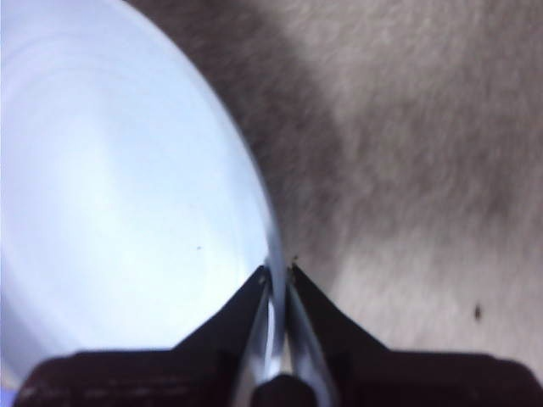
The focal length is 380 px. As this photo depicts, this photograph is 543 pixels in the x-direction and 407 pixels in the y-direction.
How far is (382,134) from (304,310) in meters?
0.061

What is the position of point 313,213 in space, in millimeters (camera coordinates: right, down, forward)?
(13, 4, 139)

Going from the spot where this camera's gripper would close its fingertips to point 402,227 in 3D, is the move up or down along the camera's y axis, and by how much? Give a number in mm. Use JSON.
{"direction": "up", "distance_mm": 21}

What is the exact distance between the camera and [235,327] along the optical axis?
0.089 metres

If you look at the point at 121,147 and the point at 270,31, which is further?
the point at 121,147

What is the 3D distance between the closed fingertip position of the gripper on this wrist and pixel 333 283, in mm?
29

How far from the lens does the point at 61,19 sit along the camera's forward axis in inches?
5.53

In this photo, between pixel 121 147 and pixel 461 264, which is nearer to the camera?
pixel 461 264

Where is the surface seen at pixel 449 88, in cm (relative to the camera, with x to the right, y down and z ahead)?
(5.0, -3.3, 11.2)

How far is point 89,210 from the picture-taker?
0.167m

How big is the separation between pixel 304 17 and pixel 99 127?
90 mm

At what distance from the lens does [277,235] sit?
13.0cm

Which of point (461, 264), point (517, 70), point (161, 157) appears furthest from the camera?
point (161, 157)

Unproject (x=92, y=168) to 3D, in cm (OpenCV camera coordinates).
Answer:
(-7.8, -1.4, 16.1)

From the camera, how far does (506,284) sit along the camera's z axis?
123 millimetres

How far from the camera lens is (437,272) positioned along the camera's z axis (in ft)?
0.424

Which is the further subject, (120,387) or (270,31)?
(270,31)

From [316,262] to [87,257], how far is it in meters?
0.106

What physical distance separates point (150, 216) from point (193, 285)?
3.3 centimetres

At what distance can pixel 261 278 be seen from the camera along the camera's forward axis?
117mm

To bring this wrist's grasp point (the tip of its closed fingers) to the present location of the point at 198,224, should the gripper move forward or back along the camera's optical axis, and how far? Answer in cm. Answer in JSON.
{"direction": "forward", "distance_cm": 2.7}

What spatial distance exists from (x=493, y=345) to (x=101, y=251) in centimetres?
16.0

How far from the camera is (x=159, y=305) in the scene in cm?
16.8

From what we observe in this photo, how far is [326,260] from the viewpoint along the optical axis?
142mm

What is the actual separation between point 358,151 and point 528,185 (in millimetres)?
50

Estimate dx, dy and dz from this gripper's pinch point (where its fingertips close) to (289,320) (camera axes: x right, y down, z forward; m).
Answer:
(0.002, 0.006, -0.007)

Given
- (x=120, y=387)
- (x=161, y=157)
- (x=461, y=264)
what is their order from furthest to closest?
(x=161, y=157) → (x=461, y=264) → (x=120, y=387)
